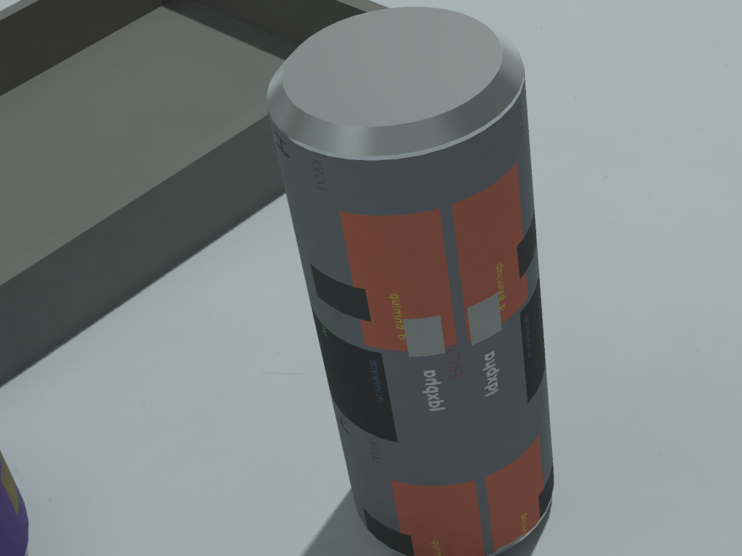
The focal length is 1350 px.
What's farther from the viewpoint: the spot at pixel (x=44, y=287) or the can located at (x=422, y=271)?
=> The spot at pixel (x=44, y=287).
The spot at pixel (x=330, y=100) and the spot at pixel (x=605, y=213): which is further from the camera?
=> The spot at pixel (x=605, y=213).
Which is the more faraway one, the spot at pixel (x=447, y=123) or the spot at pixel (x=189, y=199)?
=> The spot at pixel (x=189, y=199).
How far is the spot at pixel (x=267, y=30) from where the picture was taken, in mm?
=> 553mm.
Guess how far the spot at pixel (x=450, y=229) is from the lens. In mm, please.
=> 269mm.
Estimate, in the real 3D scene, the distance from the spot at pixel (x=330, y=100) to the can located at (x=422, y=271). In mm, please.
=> 40mm.
